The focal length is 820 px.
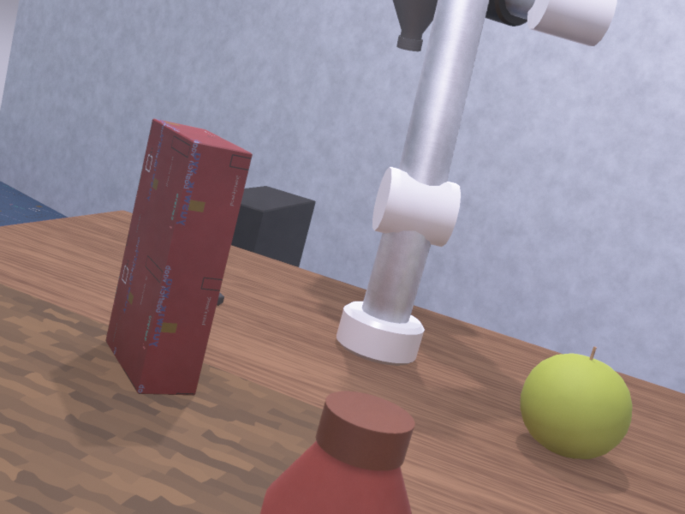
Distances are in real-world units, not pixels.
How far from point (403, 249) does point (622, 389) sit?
21.3 centimetres

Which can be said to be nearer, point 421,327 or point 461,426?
point 461,426

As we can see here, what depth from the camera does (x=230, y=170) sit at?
19.99 inches

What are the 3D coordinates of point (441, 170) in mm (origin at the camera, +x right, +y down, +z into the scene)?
(85, -74, 702)

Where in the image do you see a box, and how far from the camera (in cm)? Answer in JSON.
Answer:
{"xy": [175, 256], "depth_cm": 50.7}

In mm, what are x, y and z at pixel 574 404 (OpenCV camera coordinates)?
(163, 104, 578)

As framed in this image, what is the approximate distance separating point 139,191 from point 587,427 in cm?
35.5

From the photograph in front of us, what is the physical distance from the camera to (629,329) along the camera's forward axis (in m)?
2.687

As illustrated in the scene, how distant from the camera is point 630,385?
85.9cm

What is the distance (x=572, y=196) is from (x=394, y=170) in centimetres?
224.0

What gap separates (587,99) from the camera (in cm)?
277.6

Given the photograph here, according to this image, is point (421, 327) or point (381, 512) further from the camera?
point (421, 327)

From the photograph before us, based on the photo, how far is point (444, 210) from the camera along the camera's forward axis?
2.276 ft

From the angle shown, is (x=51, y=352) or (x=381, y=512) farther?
(x=51, y=352)

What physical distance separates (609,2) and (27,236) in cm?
59.7

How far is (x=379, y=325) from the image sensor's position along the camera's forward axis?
0.705 meters

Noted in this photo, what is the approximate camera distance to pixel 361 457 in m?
0.253

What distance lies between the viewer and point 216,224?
1.686 ft
